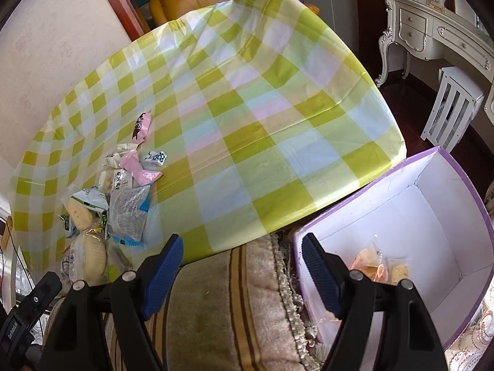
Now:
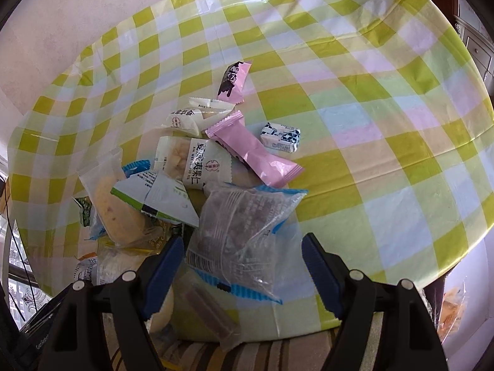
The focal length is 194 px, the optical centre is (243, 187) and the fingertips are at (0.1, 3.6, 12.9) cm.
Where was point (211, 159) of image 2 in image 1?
[124, 179]
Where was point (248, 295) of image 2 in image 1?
[131, 243]
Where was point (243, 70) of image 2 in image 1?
[147, 118]
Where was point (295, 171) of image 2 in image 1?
[158, 176]
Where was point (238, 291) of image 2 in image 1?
[127, 242]
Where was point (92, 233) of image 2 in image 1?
[70, 233]
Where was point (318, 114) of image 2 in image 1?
[182, 137]
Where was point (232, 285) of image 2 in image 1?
[124, 239]
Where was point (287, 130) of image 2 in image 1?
[156, 154]
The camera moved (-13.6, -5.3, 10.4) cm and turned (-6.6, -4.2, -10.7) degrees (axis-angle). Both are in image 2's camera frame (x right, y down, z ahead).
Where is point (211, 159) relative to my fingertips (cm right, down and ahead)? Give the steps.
In image 1: (124, 179)
Lens distortion: too large to triangulate
Depth by eye ≈ 17.6 cm
Right of the camera = (x − centre x) × depth / focal length = (211 − 243) × 17.6 / 194 = -2.9 cm
Down from the camera = (y − centre y) × depth / focal length = (159 − 187) × 17.6 / 194 = -2.5 cm
From the fingertips = (right, down, depth) − fingertips = (-2.9, -2.5, 17.6) − (0.1, 3.6, 12.9) = (-3.0, -6.1, 4.7) cm
Between the fingers? no
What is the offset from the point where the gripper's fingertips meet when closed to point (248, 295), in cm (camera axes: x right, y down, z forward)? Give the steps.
In image 1: (131, 243)
Lens distortion: too large to triangulate
Depth by eye ≈ 11.4 cm
Right of the camera ≈ 0.3 cm
Down from the camera ≈ 7.1 cm
From the fingertips = (right, down, depth) − fingertips = (0.3, 7.1, 11.4) − (0.1, 3.6, 12.9) = (0.2, 3.5, -1.5) cm
Between the fingers? no
